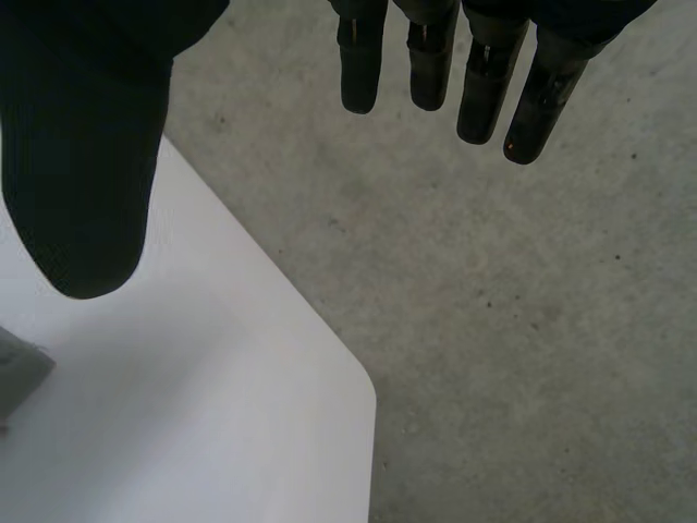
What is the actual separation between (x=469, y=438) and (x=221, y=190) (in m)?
0.547

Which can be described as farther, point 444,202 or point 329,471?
point 444,202

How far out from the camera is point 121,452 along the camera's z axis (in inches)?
10.24

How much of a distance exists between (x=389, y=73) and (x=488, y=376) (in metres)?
0.457

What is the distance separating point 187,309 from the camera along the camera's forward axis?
1.300ft

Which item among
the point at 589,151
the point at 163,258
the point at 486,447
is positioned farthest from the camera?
the point at 486,447

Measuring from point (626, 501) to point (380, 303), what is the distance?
0.530 m

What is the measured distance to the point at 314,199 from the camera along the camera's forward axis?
0.596 m

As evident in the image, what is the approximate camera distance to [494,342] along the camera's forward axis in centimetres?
63.2

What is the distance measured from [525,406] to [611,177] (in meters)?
0.360

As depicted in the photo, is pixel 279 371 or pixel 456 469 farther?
pixel 456 469

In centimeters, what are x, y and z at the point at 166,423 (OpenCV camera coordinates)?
(-12.5, 11.6, 29.9)

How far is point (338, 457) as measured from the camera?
454mm

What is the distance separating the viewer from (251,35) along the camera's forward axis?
538 mm

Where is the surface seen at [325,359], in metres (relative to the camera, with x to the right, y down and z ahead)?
(-0.026, 0.134, 0.570)

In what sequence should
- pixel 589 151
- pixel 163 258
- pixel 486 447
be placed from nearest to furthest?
pixel 163 258, pixel 589 151, pixel 486 447

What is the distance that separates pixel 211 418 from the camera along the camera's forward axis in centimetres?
33.7

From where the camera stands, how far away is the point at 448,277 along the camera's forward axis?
60.9cm

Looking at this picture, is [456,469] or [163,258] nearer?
[163,258]

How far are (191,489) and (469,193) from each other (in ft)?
1.509

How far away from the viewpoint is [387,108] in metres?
0.548

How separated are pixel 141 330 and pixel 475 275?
438 millimetres

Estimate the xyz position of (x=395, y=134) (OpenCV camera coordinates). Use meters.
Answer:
(0.066, -0.160, 0.557)
